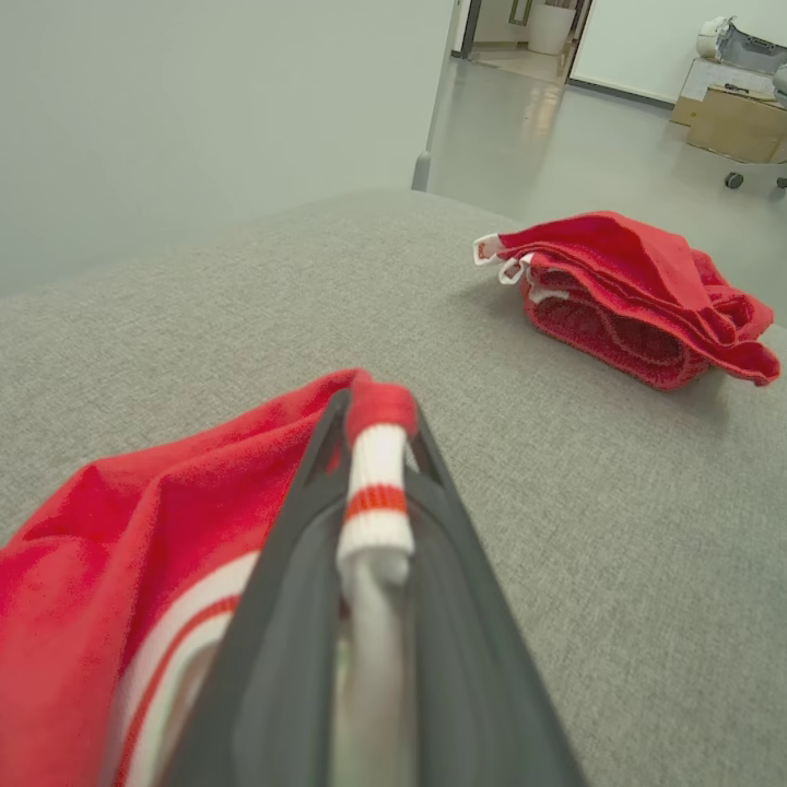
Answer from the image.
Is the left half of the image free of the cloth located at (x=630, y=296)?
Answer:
yes
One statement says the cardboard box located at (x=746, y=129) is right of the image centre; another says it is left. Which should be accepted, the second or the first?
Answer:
the first
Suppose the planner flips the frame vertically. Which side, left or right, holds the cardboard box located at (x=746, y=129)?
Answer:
right
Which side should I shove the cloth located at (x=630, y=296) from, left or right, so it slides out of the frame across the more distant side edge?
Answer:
right
